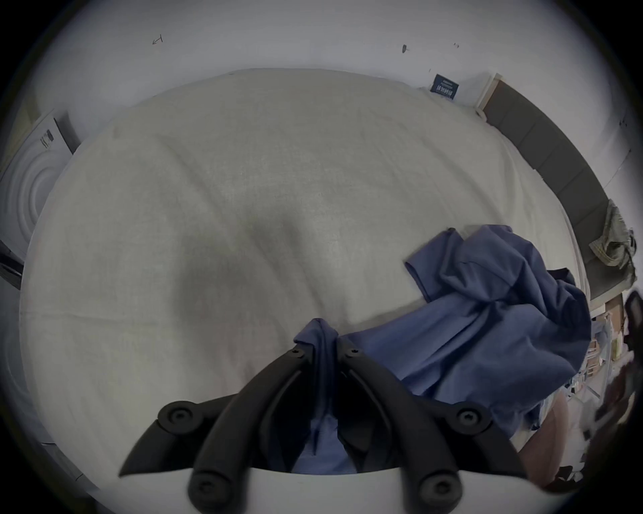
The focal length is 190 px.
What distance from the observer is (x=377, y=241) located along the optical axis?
158 millimetres

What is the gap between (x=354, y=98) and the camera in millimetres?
307

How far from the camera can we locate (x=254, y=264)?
136mm

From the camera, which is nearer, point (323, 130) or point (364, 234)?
point (364, 234)

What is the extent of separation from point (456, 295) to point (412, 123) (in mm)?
341

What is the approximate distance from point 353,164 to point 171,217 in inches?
7.72

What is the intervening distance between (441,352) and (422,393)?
35 millimetres

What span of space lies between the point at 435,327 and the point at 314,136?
0.800ft

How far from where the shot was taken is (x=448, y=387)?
4.18 inches

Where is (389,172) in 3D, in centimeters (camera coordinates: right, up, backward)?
(7.9, 10.0, -19.9)

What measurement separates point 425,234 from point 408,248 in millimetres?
31

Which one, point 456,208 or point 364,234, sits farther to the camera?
point 456,208

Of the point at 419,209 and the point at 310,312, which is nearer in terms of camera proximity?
the point at 310,312

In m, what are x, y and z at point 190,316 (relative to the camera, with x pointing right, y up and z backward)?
(-0.095, -0.042, -0.113)

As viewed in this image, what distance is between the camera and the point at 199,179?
161 millimetres

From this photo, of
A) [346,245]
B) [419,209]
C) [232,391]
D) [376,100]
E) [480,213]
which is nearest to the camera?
[232,391]

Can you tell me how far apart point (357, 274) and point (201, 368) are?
5.34 inches

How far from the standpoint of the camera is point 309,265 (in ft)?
0.463

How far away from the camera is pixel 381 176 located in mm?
193

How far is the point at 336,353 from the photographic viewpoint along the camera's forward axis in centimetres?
9.2

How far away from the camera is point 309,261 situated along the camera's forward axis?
0.468ft

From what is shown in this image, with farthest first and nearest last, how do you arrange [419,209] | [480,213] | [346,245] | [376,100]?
[376,100], [480,213], [419,209], [346,245]

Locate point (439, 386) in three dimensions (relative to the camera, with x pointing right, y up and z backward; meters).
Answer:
(0.092, -0.101, -0.108)
